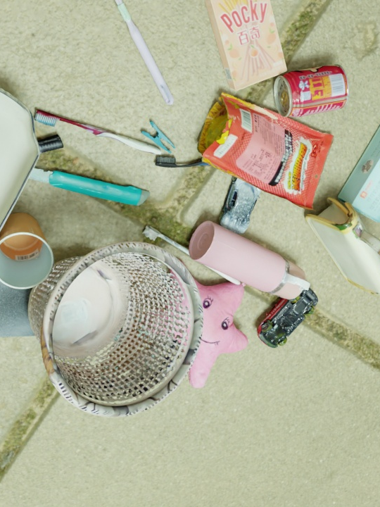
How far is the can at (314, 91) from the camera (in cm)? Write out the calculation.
Opposite edges: (273, 97), (347, 85)
Physical size across the view ≈ 11.0 cm
Size in pixels = √((347 − 273)² + (97 − 85)²) = 75 px
Focal length ≈ 650 px
Depth = focal length × physical size / size in pixels = 650 × 11.0 / 75 = 95.3 cm
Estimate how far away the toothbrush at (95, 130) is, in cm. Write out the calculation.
Opposite edges: (34, 114), (162, 154)
Physical size across the view ≈ 18.9 cm
Size in pixels = √((162 − 34)² + (154 − 114)²) = 134 px
Depth = focal length × physical size / size in pixels = 650 × 18.9 / 134 = 91.7 cm
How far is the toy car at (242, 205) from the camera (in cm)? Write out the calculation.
Opposite edges: (247, 182), (230, 230)
Physical size across the view ≈ 7.8 cm
Size in pixels = √((247 − 230)² + (230 − 182)²) = 51 px
Depth = focal length × physical size / size in pixels = 650 × 7.8 / 51 = 99.4 cm
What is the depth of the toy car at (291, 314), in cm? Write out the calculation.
Opposite edges: (310, 288), (263, 342)
Physical size across the view ≈ 12.2 cm
Size in pixels = √((310 − 263)² + (342 − 288)²) = 72 px
Depth = focal length × physical size / size in pixels = 650 × 12.2 / 72 = 110.1 cm
